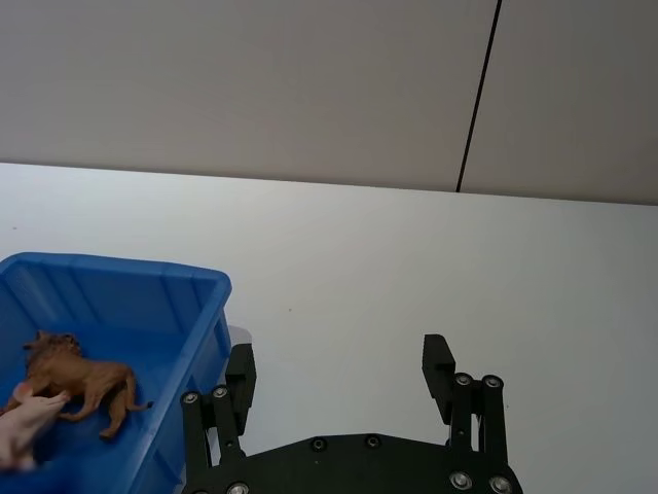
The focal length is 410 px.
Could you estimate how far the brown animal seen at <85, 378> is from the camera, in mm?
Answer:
I'd say 275 millimeters.
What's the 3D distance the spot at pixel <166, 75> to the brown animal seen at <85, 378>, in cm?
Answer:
That's roughly 34.6 centimeters.
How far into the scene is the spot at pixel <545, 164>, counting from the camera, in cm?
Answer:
46.7 centimeters or so.
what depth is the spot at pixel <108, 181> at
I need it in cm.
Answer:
Approximately 52.3 centimeters.
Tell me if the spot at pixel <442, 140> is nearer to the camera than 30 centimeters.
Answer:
nope
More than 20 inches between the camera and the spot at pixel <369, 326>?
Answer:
nope
